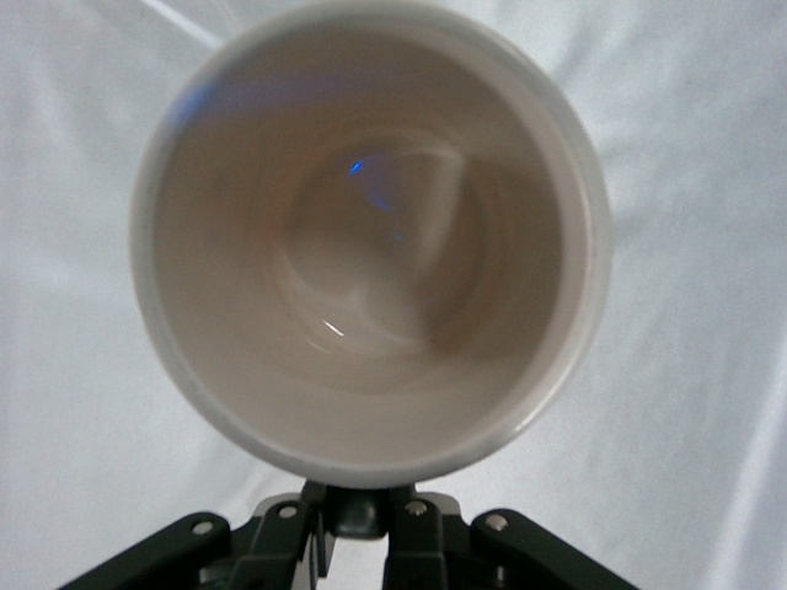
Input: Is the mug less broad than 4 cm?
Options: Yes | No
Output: No
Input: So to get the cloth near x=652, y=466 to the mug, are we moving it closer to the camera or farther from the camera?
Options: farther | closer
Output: closer
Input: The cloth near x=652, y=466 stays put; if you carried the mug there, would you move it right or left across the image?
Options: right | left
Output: right
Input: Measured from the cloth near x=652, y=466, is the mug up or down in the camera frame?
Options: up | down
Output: up
